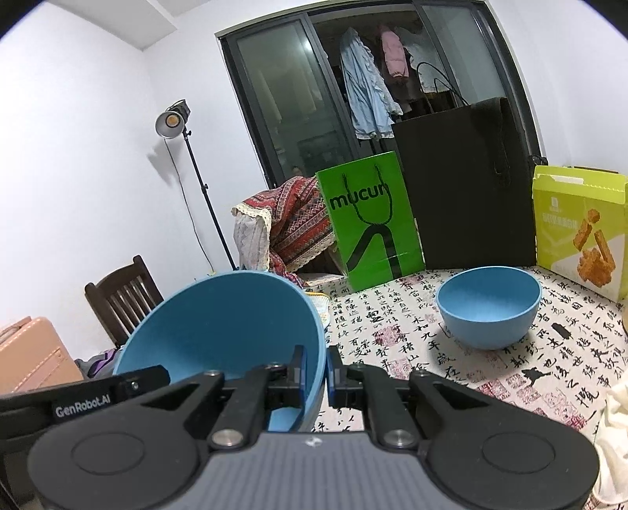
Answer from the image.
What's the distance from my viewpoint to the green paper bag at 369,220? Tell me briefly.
Maybe 23.7 inches.

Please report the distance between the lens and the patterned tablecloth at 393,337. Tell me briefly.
Depth: 17.7 inches.

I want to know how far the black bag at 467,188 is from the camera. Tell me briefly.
19.7 inches, roughly.

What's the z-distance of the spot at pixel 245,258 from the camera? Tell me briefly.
Estimated at 44.0 inches.

